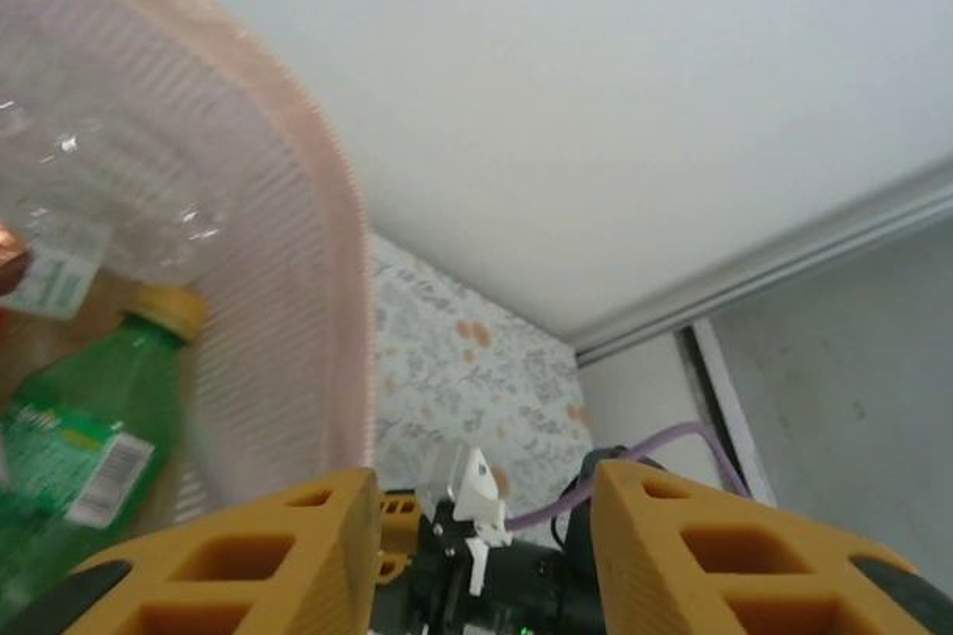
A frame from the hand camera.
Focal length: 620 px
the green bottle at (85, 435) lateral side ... left
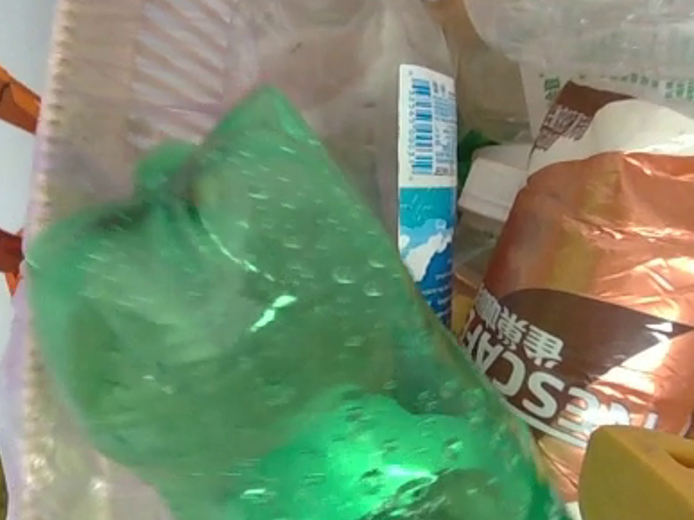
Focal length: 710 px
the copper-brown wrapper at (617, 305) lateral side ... right
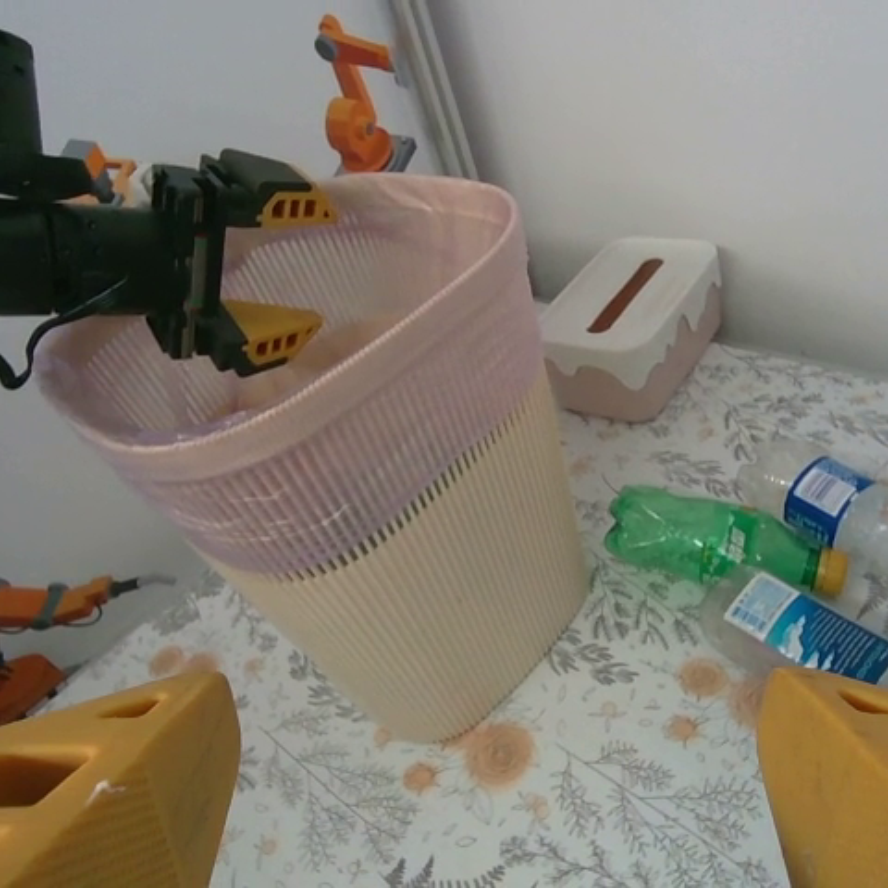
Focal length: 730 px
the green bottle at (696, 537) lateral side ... right
